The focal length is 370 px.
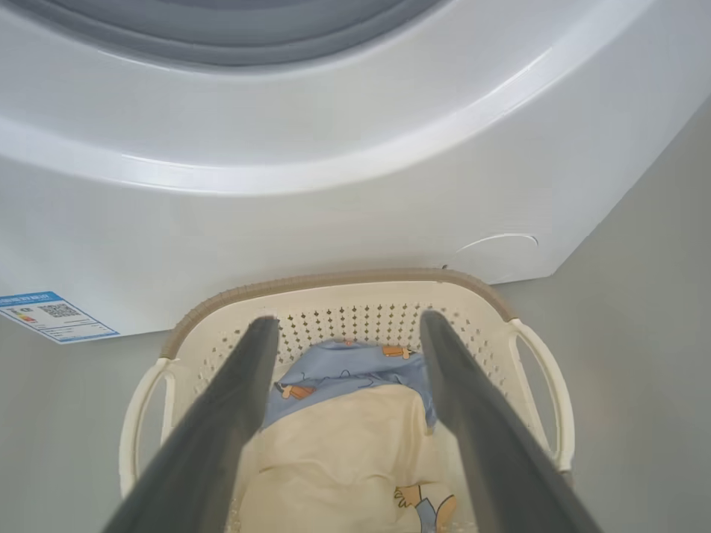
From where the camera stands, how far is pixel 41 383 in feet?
1.258

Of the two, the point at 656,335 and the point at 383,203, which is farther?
the point at 656,335

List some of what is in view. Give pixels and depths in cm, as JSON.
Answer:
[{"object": "blue label sticker", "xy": [48, 317], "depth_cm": 33.6}, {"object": "cream garment", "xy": [338, 452], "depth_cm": 35.6}]

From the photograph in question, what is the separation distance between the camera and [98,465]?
0.341m

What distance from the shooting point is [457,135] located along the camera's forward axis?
0.229m

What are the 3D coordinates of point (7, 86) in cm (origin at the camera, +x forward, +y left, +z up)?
(17.4, 17.6, 9.1)

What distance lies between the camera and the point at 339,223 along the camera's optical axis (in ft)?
0.920

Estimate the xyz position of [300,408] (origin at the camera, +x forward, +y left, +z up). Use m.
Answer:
(0.359, 0.053, -0.140)

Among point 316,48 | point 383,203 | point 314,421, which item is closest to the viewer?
point 316,48

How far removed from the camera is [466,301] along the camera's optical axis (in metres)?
0.309

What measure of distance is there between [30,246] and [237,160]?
0.163m

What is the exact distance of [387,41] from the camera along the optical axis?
0.187 meters

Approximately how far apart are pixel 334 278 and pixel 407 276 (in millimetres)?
62

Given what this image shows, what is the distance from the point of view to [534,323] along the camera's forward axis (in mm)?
409

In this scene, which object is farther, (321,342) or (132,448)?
(321,342)

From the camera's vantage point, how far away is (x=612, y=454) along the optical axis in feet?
1.105

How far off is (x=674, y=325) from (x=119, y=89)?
0.561 meters

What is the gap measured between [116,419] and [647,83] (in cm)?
51.6
